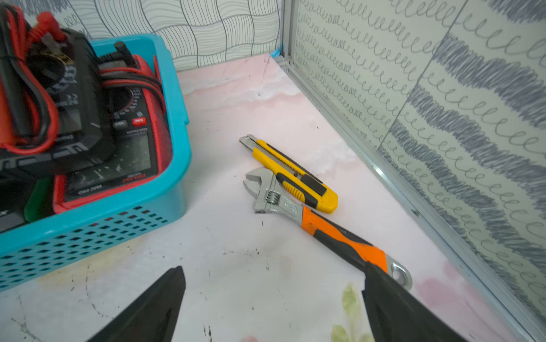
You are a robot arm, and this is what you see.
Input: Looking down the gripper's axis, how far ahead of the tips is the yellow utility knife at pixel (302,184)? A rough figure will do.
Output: 14 centimetres
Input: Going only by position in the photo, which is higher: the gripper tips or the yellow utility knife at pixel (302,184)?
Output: the yellow utility knife at pixel (302,184)
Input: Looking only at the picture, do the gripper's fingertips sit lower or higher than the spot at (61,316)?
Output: higher
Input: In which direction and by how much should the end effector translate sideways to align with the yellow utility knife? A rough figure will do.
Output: 4 centimetres to the right
